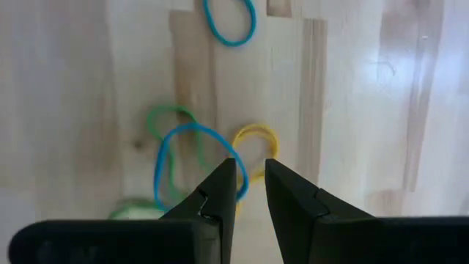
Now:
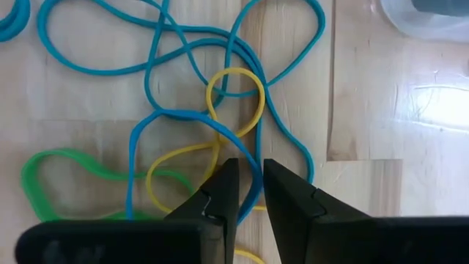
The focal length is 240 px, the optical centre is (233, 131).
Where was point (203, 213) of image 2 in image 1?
on the gripper
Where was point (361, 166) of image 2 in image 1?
[295, 24]
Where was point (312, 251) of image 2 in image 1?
on the gripper
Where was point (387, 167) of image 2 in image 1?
[316, 27]
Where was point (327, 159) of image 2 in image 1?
[267, 14]
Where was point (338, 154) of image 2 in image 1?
[276, 11]
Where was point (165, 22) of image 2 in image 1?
out of view
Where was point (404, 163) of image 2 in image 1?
[329, 25]
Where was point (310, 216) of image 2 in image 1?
on the gripper
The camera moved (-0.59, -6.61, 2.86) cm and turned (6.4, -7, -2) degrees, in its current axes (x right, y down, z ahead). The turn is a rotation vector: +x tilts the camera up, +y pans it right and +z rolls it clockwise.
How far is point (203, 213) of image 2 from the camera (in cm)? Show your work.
Same point in image 1: it moves with the camera, so can't triangulate
Depth by eye ≈ 5.9 cm
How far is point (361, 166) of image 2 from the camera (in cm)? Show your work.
Same point in image 1: (295, 24)
Lens distortion: small
Corrected for the turn = (295, 24) rotated by (-6.4, 7, 2) degrees = (327, 54)
Disparity in y = 54 − 166 = -112 px
Pixels from centre = 54 − 131 = -77 px
Depth = (focal length × move down − pixels from centre × move ahead) / disparity = (240 × (-6.61) − (-77) × 2.86) / (-112) = (-1586.4 − (-220.22)) / (-112) = -1366.18 / (-112) = 12.2 cm
